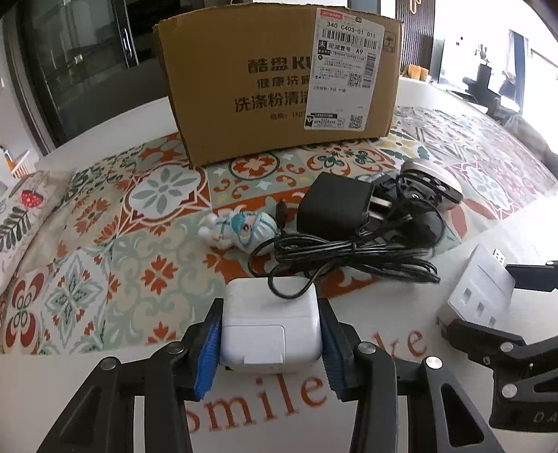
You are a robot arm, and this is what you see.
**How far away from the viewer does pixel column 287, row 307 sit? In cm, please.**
9.7 centimetres.

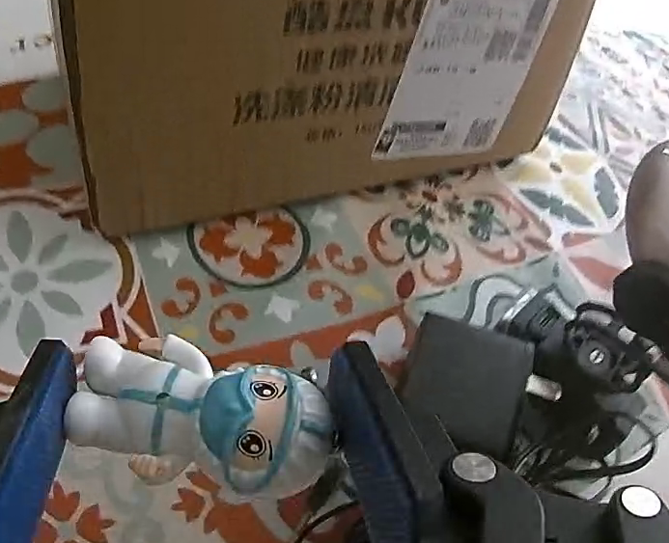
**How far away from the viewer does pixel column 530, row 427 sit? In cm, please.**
20.5 centimetres.

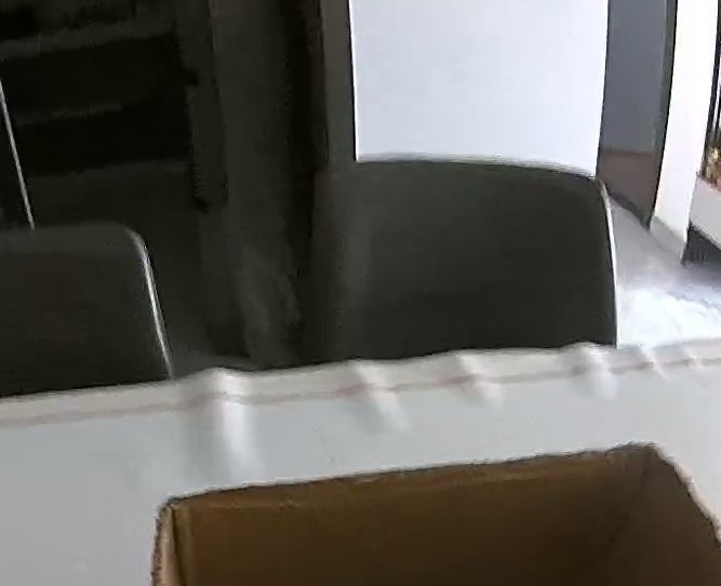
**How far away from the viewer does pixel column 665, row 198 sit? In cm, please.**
280.4 centimetres.

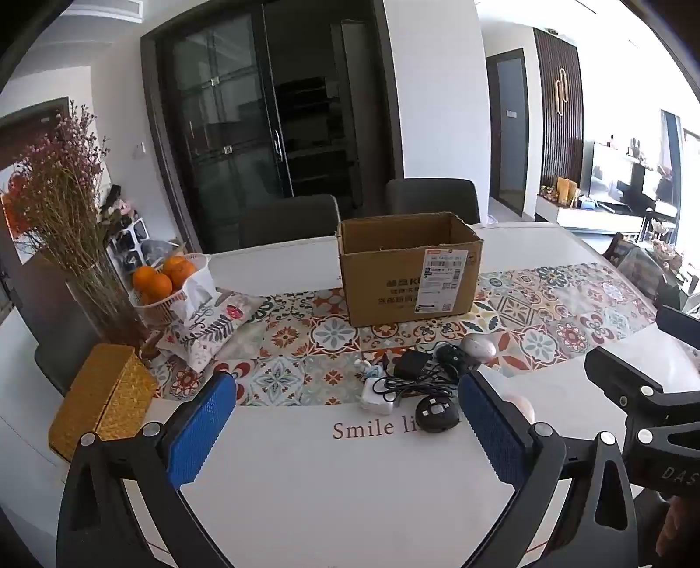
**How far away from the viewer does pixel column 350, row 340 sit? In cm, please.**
46.8 centimetres.

